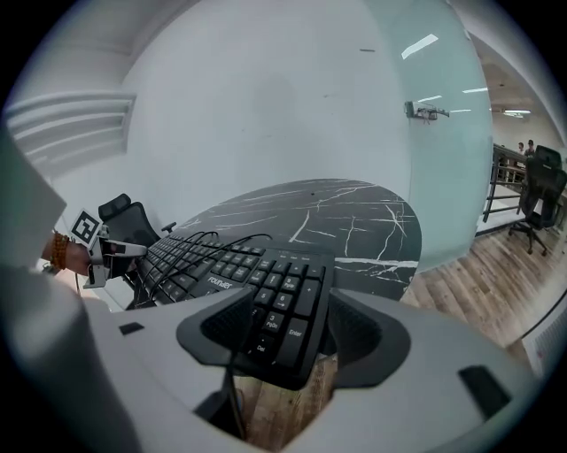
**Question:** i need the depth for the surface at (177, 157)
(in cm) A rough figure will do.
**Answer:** The surface at (177, 157) sits about 80 centimeters away.

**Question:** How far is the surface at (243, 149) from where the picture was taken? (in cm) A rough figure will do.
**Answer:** It's about 71 centimeters away.

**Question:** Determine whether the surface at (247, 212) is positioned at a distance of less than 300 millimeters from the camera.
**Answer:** no

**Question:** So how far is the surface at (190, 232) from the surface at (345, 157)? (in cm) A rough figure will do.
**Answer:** ~77 centimeters

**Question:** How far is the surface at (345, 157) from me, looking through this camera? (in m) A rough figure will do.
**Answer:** Somewhere near 0.62 meters.

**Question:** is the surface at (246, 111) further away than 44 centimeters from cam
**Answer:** yes

